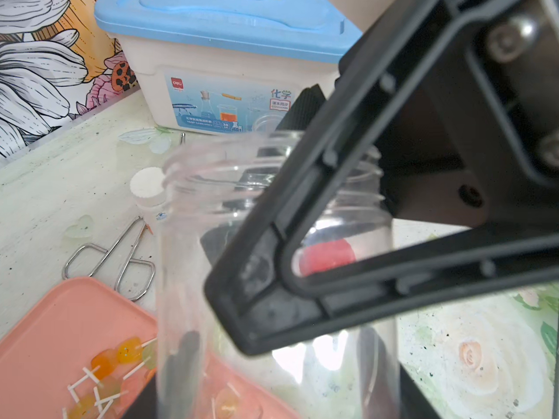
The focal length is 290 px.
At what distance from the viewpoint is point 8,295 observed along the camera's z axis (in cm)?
33.6

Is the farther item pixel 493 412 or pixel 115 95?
pixel 115 95

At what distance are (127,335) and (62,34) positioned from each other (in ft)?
1.408

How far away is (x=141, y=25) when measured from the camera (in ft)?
1.069

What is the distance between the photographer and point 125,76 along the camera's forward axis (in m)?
0.554

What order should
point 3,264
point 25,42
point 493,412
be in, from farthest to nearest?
1. point 25,42
2. point 3,264
3. point 493,412

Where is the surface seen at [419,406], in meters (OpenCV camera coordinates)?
(0.031, 0.041, 0.070)

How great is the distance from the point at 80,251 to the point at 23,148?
0.247 meters

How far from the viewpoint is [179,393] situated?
6.4 centimetres

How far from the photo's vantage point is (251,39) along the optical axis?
12.63 inches

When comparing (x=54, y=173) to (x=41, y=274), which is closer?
(x=41, y=274)

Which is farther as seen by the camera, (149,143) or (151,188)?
(149,143)

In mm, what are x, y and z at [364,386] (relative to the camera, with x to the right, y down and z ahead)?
(17, 34, 64)

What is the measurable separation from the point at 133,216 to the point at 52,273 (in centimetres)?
10.3

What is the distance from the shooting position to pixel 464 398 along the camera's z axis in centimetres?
30.9

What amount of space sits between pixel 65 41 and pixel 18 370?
16.74 inches

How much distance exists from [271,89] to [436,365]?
359 millimetres

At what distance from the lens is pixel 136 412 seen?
6.5 centimetres

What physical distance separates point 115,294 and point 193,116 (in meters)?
0.257

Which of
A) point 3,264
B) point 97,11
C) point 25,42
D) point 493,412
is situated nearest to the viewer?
point 493,412

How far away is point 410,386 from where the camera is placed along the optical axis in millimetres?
75

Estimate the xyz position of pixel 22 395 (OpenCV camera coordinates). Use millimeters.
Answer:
(-236, 158, 286)

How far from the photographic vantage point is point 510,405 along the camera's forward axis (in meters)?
0.309
